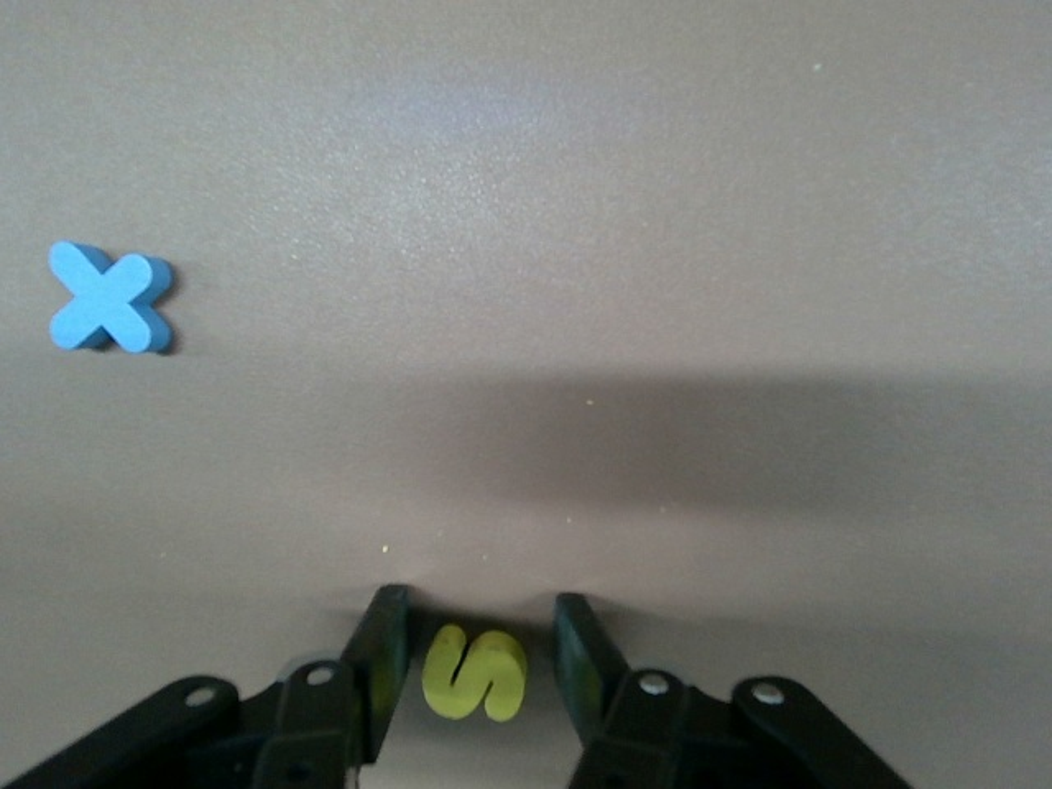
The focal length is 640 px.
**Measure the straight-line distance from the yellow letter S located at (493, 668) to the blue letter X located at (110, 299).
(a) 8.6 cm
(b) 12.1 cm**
b

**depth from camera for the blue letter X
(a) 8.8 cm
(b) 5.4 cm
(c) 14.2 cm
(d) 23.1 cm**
c

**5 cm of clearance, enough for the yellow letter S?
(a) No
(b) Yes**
b

